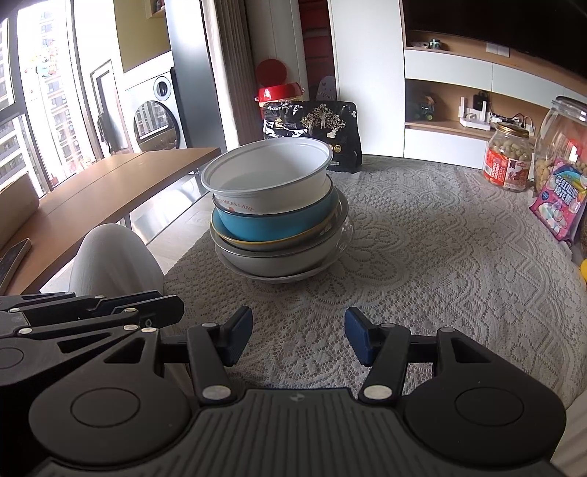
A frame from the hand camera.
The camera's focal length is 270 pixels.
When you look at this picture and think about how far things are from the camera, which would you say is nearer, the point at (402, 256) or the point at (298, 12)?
the point at (402, 256)
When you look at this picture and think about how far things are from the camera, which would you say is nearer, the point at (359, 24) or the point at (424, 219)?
the point at (424, 219)
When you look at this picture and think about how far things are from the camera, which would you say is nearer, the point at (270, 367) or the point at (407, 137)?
the point at (270, 367)
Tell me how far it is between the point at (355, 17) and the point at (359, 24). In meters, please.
0.06 m
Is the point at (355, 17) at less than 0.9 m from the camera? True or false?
false
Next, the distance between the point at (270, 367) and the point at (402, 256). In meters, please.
0.23 m
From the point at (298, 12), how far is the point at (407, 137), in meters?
1.17 m
